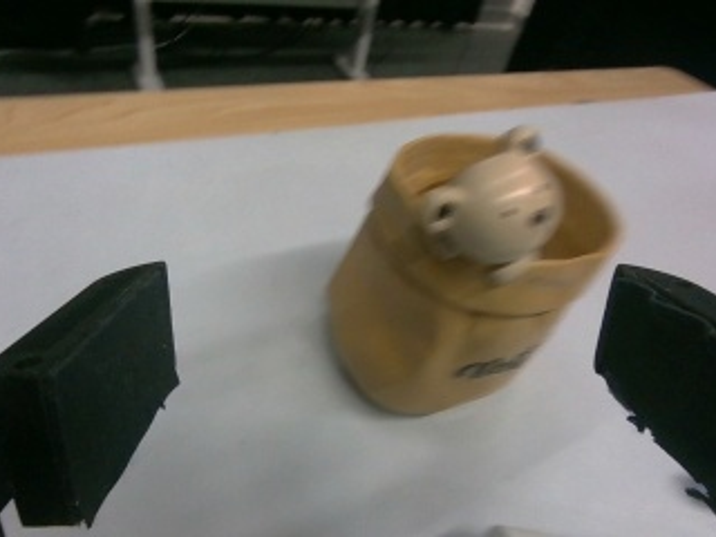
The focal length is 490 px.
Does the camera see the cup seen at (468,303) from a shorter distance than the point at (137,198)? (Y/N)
Y
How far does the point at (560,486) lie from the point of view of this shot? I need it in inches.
6.8
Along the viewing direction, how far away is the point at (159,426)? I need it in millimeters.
155
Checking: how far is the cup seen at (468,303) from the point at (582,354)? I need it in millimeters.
111
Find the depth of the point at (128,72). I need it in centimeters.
155.8
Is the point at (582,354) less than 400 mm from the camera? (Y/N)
Y
